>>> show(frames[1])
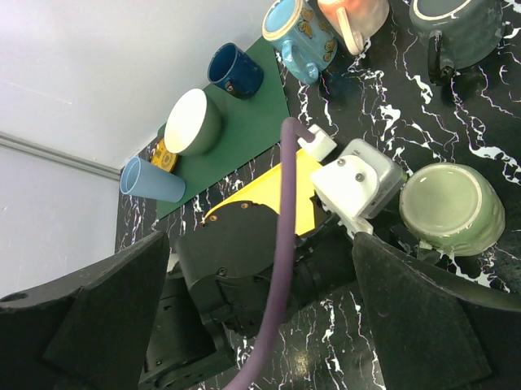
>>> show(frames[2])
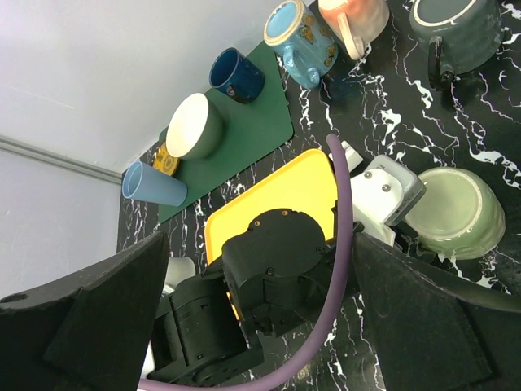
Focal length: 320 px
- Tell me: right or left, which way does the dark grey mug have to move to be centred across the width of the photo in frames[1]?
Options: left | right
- left
